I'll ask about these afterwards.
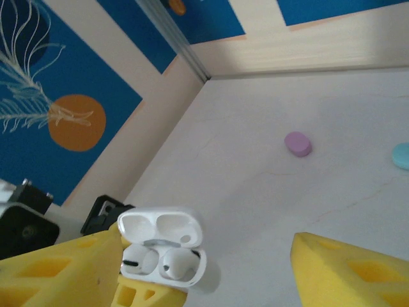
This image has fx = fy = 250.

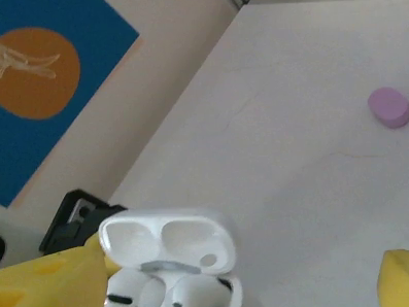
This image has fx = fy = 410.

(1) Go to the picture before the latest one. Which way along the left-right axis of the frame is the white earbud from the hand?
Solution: left
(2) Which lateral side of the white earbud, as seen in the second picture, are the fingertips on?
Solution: right
